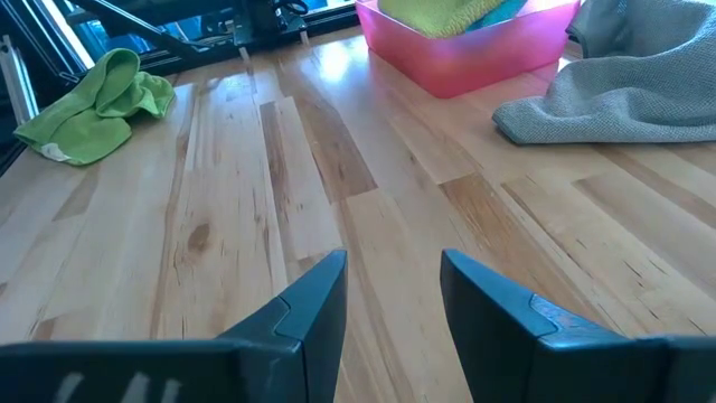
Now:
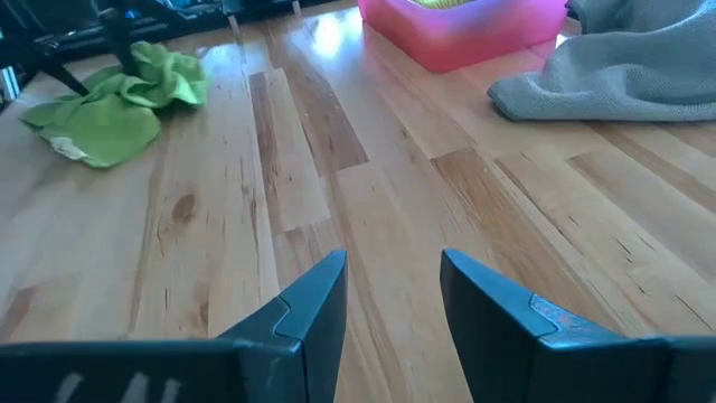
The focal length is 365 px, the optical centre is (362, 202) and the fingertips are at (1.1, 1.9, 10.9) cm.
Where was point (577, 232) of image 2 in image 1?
[586, 256]
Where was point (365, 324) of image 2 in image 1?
[377, 349]
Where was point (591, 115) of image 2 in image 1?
[595, 139]
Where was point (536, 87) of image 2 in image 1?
[540, 112]
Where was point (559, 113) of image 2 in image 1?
[564, 137]
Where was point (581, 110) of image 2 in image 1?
[585, 133]
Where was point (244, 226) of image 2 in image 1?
[257, 254]
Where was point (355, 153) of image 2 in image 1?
[364, 180]
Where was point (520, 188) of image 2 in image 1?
[527, 212]
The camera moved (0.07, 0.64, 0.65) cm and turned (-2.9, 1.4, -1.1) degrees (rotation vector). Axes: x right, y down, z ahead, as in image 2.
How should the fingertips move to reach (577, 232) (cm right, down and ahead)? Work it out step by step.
In image 1: (586, 256)
Lens distortion: small
Without the rotation = (586, 256) rotated by (2.9, -1.4, 1.1) degrees = (572, 241)
Parallax in y = 241 - 232 = 9 px, too small to triangulate
Estimated depth ≈ 22.6 cm
Right of the camera ≈ 13.5 cm
Down from the camera ≈ 1.8 cm
From the fingertips = (right, down, depth) - fingertips = (13.5, 1.8, 22.6) - (1.1, 1.9, 10.9) = (12.4, -0.1, 11.7) cm
Would the fingertips close on that exact spot? no
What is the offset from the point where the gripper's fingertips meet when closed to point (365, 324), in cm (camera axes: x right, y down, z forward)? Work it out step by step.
In image 1: (377, 349)
Lens distortion: small
Without the rotation = (377, 349) rotated by (2.9, -1.4, 1.1) degrees = (365, 328)
Parallax in y = 328 - 324 = 4 px, too small to triangulate
Estimated depth ≈ 20.0 cm
Right of the camera = (x - centre x) * depth / focal length = (365 - 362) * 20.0 / 365 = 0.2 cm
Down from the camera = (y - centre y) * depth / focal length = (324 - 202) * 20.0 / 365 = 6.7 cm
From the fingertips = (right, down, depth) - fingertips = (0.2, 6.7, 20.0) - (1.1, 1.9, 10.9) = (-0.9, 4.8, 9.1) cm
Would the fingertips close on that exact spot? no
